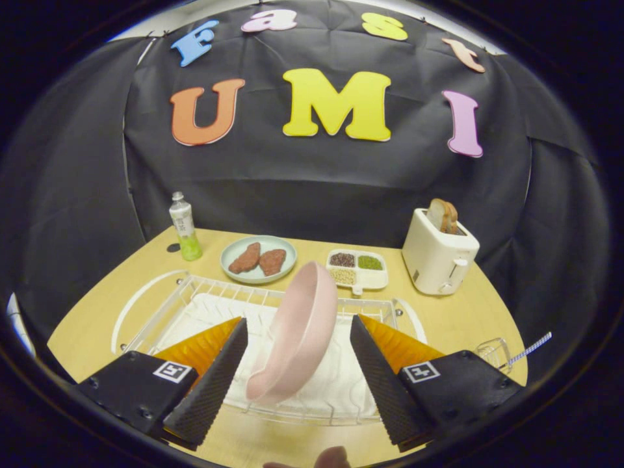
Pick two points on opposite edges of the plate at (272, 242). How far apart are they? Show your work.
Actual span ≈ 20.8 cm
Opposite edges: (220, 259), (296, 259)
Span in pixels = 296 − 220 = 76 px
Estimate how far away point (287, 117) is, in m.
0.571
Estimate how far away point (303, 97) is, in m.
0.529
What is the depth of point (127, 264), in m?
0.491
